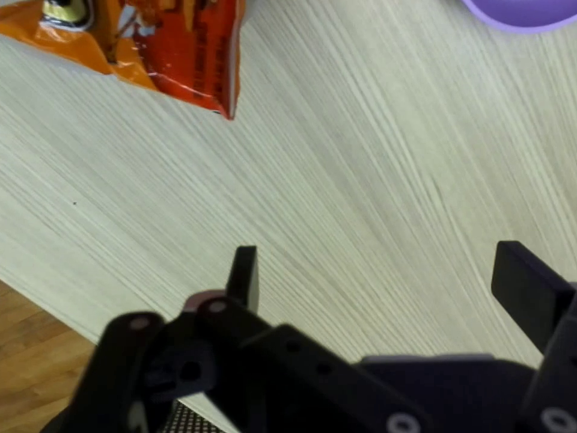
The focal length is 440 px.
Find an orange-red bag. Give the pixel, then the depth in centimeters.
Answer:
(188, 54), 20.2 centimeters

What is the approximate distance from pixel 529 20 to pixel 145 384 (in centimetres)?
31.2

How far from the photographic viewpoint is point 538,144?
1.172 feet

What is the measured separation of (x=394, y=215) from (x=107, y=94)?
0.852 ft

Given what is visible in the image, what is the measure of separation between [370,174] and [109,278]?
10.94 inches

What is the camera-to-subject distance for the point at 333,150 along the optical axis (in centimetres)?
36.1

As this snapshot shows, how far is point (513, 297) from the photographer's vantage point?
0.478 feet

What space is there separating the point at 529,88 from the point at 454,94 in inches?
2.25

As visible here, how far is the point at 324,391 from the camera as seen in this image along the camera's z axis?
77 millimetres

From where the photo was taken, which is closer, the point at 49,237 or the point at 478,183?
the point at 478,183

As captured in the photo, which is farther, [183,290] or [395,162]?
[183,290]

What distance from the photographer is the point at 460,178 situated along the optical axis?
376 mm

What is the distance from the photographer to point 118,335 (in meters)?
0.103

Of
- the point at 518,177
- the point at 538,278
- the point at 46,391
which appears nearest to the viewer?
the point at 538,278

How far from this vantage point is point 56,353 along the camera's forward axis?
5.370ft

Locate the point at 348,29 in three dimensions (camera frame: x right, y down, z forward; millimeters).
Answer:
(42, -131, 307)

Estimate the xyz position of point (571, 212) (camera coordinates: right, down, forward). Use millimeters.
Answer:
(258, -4, 397)

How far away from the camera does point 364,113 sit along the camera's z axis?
1.123ft
